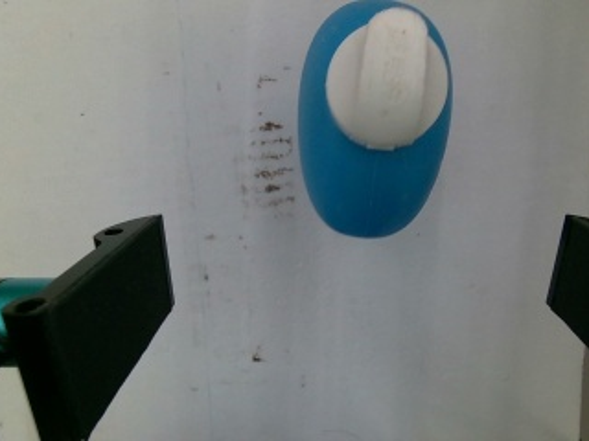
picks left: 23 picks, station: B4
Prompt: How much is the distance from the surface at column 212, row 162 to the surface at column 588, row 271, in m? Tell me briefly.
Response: It comes to 0.26 m.

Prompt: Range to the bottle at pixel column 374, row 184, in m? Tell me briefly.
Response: It's roughly 0.13 m from the lens.

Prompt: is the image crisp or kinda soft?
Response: A bit soft and grainy

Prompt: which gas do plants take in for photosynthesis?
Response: Carbon dioxide

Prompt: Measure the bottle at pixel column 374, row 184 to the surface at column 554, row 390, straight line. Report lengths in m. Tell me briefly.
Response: That's roughly 0.29 m.

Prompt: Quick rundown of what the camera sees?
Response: A blue, oval-shaped container with a white cap sits near the top of the view on a pale, scuffed surface. Black gripper jaws show at the left and right edges, with a bit of teal behind the left one. Dark brownish marks run down the surface left of the container.

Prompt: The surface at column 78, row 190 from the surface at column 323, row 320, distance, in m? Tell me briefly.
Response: roughly 0.21 m

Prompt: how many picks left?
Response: 23 picks

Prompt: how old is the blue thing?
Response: Can't tell its age from a photo.

